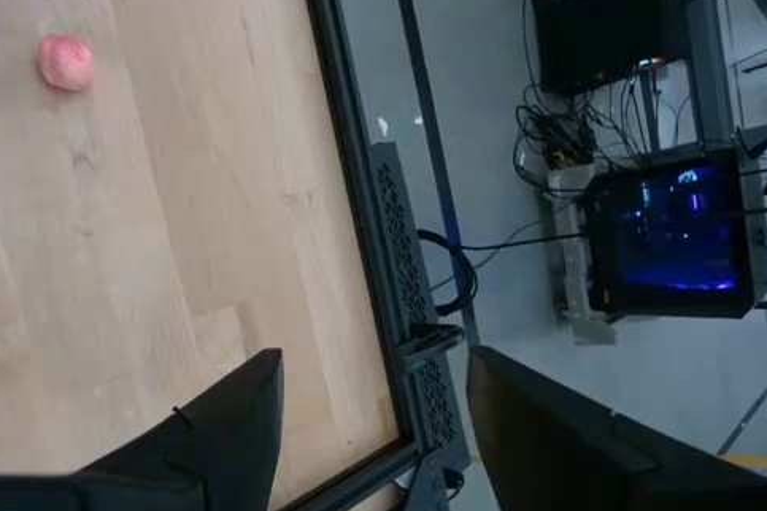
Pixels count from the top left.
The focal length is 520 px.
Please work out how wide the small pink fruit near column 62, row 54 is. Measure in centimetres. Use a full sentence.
The real-world width of the small pink fruit near column 62, row 54 is close to 3.0 centimetres.
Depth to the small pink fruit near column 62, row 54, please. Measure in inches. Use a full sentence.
From where the picture was taken, the small pink fruit near column 62, row 54 is about 11.2 inches away.
